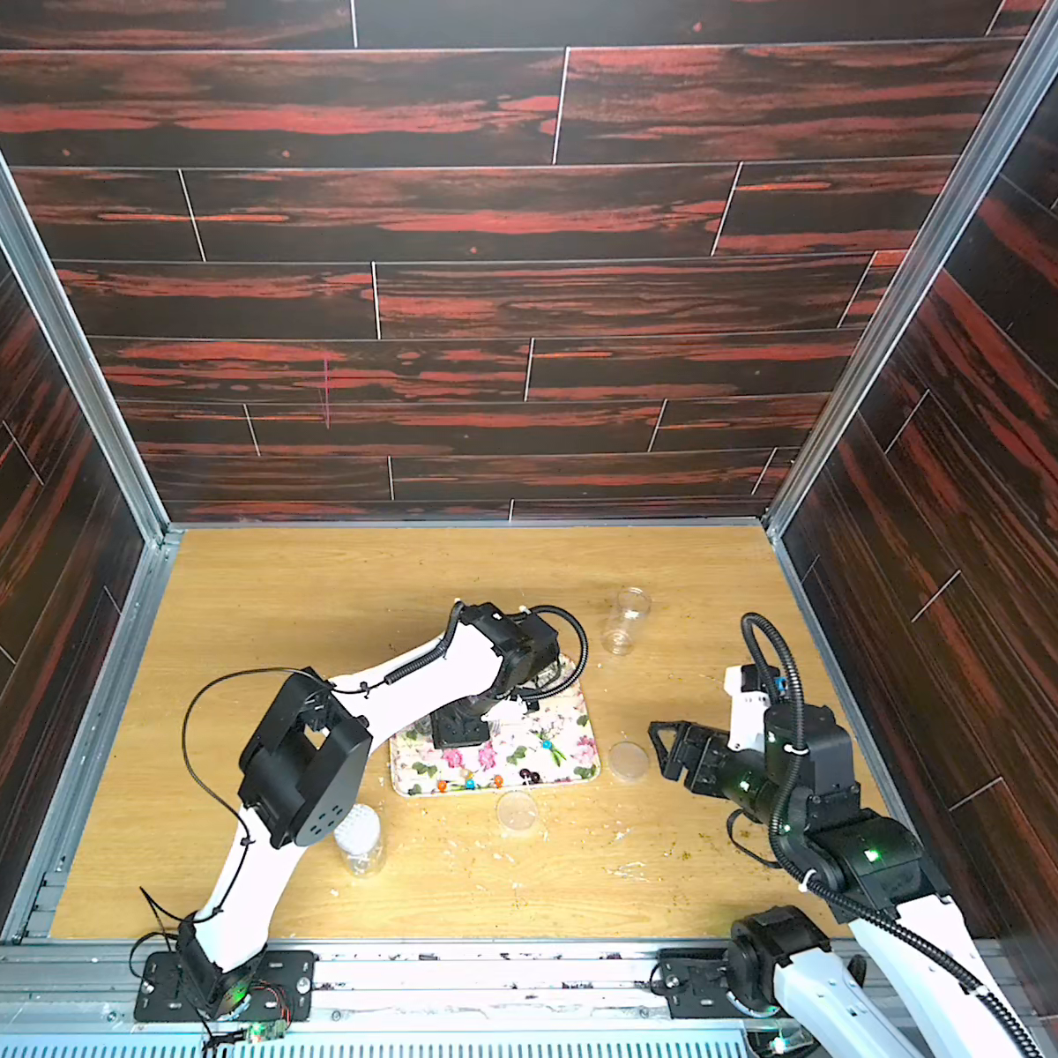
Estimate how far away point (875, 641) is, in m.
0.980
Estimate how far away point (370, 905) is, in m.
0.814
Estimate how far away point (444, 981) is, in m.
0.764
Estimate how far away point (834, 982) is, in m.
0.606
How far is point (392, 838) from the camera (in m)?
0.863
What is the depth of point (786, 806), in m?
0.562
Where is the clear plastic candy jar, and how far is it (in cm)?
(629, 606), 99.8 cm
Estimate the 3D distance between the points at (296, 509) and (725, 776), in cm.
86.7
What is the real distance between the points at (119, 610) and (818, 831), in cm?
107.8
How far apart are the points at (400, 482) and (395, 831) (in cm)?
60.1
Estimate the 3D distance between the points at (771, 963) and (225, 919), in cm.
53.4
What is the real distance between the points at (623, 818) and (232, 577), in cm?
75.0
